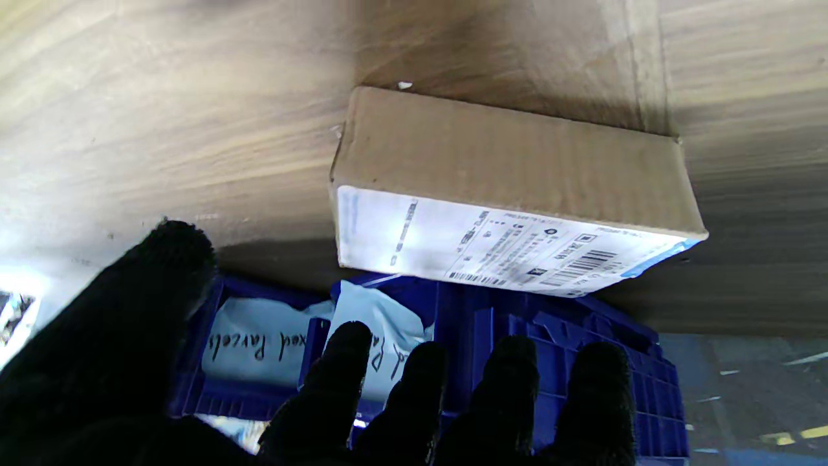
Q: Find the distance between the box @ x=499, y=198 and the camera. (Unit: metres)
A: 0.112 metres.
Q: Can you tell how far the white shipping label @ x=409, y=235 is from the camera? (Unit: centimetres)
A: 13.4 centimetres.
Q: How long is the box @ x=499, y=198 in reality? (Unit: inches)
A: 4.9 inches.
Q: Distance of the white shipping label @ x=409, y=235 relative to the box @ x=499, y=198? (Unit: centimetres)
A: 3.7 centimetres.
